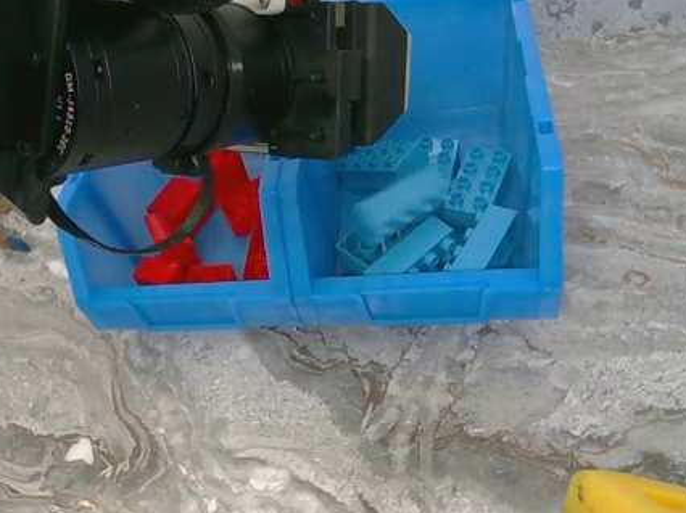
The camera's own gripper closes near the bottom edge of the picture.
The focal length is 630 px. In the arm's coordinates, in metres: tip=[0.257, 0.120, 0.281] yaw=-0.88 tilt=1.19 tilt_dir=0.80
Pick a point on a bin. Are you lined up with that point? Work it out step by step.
Bin: pixel (305, 304)
Going straight down, the gripper lands: below the image
Gap right in the image ≈ -0.031 m
Gap up in the image ≈ 0.206 m
Image right, in the arm's axes = (cos(yaw), sin(yaw)) = (cos(-0.88), sin(-0.88)) = (0.637, -0.771)
Image up, in the arm's axes = (-sin(yaw), cos(yaw)) = (0.771, 0.637)
Move = gap right * image right + gap up * image up = -0.031 * (0.637, -0.771) + 0.206 * (0.771, 0.637) = (0.139, 0.155) m
Goal = tip + move = (0.257, 0.120) + (0.139, 0.155) = (0.396, 0.275) m
Distance to move = sqrt(0.139^2 + 0.155^2) = 0.208 m
Lined up (within 0.02 m)? 0.208 >= 0.02, so no
